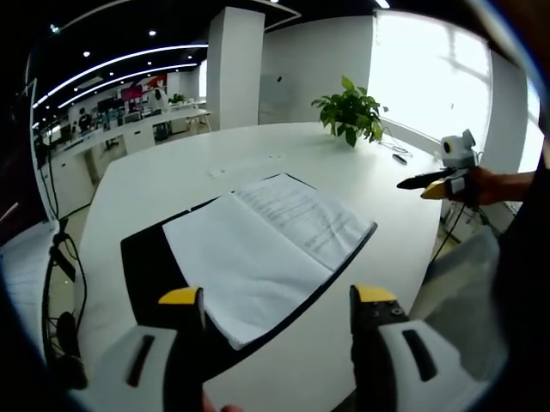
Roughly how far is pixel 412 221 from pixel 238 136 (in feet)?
2.932

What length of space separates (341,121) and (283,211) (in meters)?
0.684

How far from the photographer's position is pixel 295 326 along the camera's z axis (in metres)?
0.200

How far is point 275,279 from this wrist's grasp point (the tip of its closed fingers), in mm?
150

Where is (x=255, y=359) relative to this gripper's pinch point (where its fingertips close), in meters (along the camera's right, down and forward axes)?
(-0.029, 0.127, 0.044)

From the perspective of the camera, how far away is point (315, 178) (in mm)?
544

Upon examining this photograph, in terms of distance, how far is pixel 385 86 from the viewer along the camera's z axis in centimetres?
168.6

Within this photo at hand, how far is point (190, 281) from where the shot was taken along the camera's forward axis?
0.240 meters

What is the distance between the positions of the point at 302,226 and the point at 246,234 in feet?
0.366

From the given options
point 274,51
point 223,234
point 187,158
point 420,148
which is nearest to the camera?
point 223,234

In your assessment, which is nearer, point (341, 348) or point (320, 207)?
point (341, 348)

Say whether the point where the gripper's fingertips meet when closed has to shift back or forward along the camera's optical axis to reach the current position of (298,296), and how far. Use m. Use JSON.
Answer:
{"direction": "forward", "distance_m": 0.119}

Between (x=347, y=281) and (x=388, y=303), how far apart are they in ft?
0.691

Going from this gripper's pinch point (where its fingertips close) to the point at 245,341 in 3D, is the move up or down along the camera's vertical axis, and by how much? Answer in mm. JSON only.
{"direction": "down", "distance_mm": 110}

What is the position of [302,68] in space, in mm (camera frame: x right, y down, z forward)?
(435, -2317, 2377)

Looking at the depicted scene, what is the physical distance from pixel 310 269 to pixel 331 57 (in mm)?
3005

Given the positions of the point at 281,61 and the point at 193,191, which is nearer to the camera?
the point at 193,191

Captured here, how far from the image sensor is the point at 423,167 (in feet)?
2.731

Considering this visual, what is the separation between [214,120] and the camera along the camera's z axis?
2635 millimetres

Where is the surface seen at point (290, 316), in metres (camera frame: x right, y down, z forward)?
(0.018, 0.149, 0.212)

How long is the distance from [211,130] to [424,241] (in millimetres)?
3203

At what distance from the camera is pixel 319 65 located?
2.167m

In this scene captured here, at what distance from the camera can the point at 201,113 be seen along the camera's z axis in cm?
202.9

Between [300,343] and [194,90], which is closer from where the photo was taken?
[300,343]

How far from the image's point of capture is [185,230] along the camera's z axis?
1.073 ft

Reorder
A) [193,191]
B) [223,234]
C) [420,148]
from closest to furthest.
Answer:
1. [223,234]
2. [193,191]
3. [420,148]

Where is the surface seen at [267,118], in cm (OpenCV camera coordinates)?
(-19.2, -180.4, 340.5)
